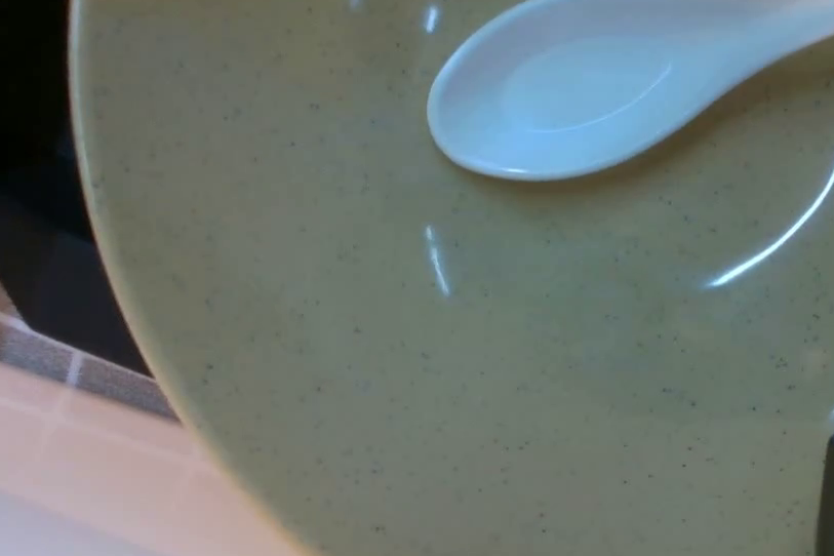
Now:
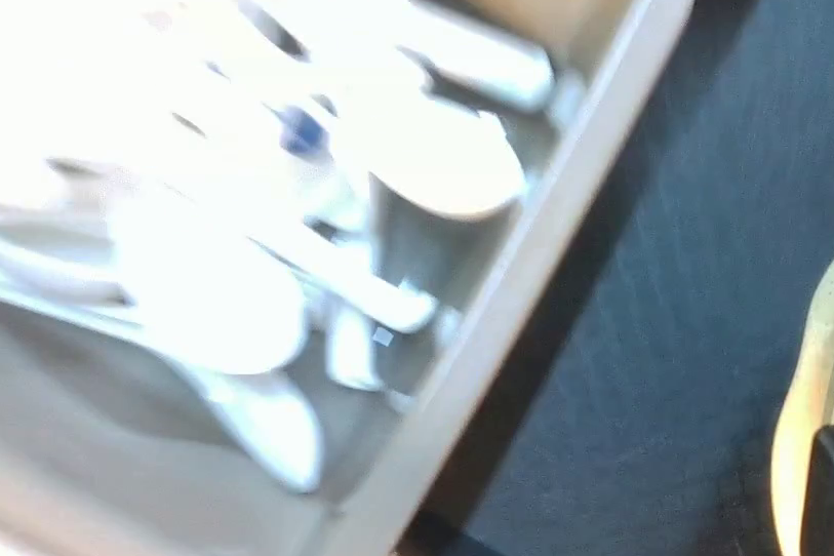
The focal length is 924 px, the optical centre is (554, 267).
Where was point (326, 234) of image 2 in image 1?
out of view
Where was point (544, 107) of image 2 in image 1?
out of view
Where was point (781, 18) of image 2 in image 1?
out of view
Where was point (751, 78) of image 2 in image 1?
out of view
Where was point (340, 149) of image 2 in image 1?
out of view
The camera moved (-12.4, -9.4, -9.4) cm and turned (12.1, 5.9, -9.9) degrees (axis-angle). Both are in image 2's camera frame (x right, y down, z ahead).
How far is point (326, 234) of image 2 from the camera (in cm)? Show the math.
Match in image 1: out of view, so can't triangulate
Depth: about 31.9 cm
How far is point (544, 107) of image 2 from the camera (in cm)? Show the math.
Match in image 1: out of view, so can't triangulate
Depth: about 33.4 cm
